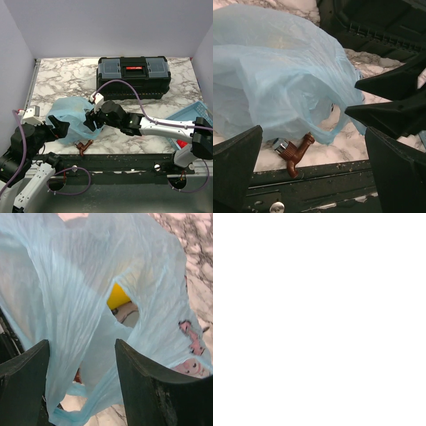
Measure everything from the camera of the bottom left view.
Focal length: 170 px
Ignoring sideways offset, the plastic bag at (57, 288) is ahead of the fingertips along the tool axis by 4 centimeters.
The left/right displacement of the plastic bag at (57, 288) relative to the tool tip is 2 centimeters to the left.
